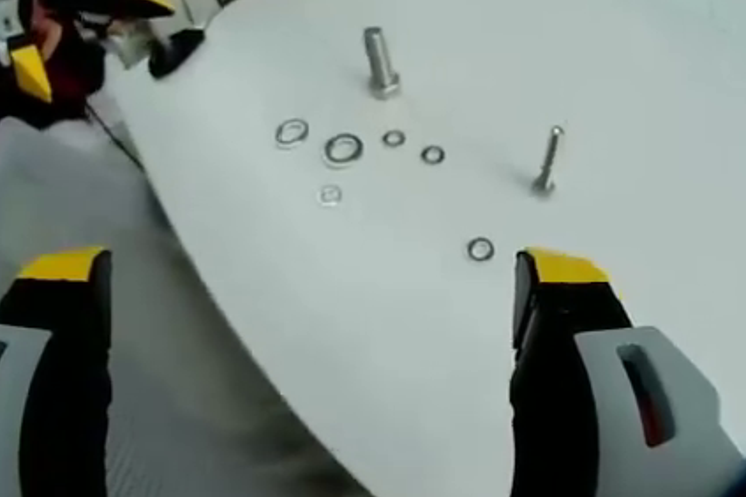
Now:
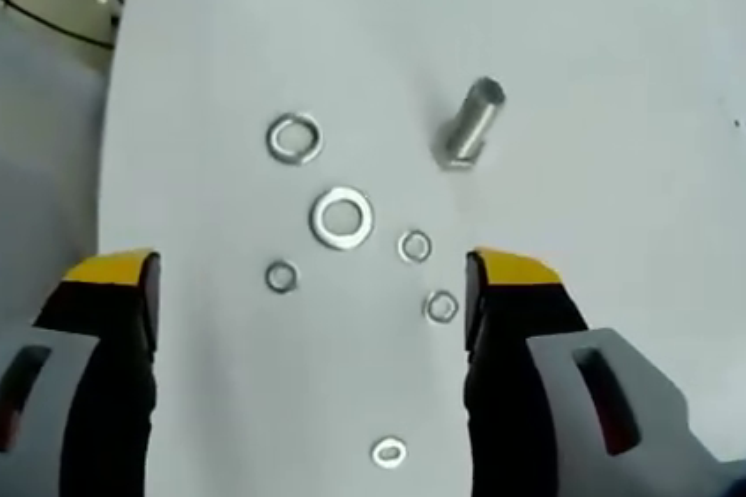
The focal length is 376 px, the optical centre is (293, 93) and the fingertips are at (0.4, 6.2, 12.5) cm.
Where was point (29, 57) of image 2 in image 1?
[80, 171]
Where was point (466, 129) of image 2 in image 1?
[378, 68]
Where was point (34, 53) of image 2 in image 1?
[83, 168]
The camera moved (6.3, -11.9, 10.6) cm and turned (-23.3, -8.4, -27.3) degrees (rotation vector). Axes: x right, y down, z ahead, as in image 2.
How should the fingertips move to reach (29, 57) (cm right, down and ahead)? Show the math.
Same point in image 1: (80, 171)
Lens distortion: too large to triangulate
Depth by eye ≈ 21.9 cm
Right of the camera ≈ -18.8 cm
Down from the camera ≈ -2.6 cm
Offset = (right, down, depth) − fingertips = (-18.8, -2.6, 21.9) − (0.4, 6.2, 12.5) = (-19.2, -8.8, 9.4) cm
Would closing now pinch that exact spot? no
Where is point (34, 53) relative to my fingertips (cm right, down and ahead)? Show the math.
Same point in image 1: (83, 168)
Lens distortion: too large to triangulate
Depth by eye ≈ 22.5 cm
Right of the camera ≈ -18.8 cm
Down from the camera ≈ -2.9 cm
Offset = (right, down, depth) − fingertips = (-18.8, -2.9, 22.5) − (0.4, 6.2, 12.5) = (-19.2, -9.1, 10.0) cm
Would closing now pinch that exact spot? no
